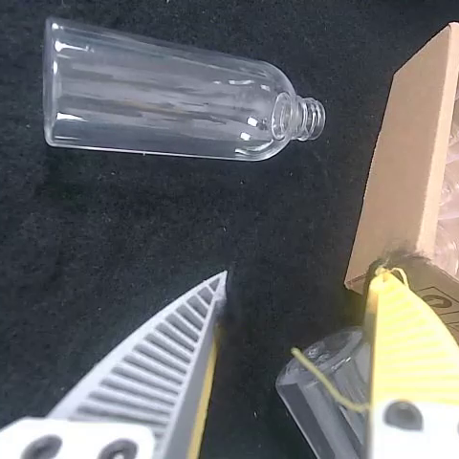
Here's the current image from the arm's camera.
true width of the bottle at 123,93 - 41 mm
the bottle at 123,93 span - 109 mm
measured depth of the bottle at 123,93 - 148 mm
